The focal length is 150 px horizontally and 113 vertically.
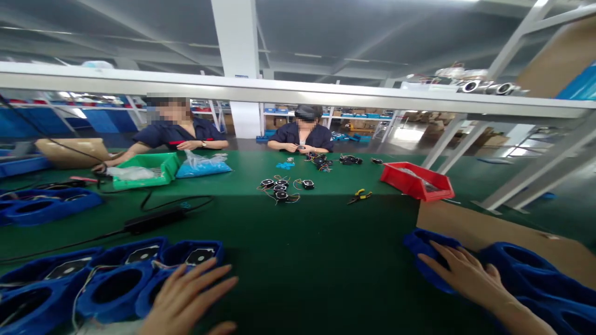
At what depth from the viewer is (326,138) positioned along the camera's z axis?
1142 mm

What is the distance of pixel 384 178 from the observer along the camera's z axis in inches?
28.83

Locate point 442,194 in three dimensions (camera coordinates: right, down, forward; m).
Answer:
(0.594, 0.136, 0.586)

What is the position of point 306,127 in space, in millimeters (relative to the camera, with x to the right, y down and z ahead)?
(75, -409, 1050)

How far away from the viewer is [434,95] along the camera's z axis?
1.267 feet

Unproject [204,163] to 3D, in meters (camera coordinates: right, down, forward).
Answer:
(-0.450, -0.039, 0.714)

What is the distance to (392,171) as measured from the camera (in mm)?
680

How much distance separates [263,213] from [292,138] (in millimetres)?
833

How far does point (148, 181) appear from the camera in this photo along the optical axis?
1.851ft

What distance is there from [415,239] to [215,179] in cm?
82.1

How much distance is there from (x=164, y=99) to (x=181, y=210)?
3.157 ft

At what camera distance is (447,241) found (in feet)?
1.176

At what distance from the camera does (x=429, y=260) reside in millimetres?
301

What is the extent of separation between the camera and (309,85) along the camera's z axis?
0.363 metres

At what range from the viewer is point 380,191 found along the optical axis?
25.70 inches

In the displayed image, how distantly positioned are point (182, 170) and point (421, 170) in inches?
45.46
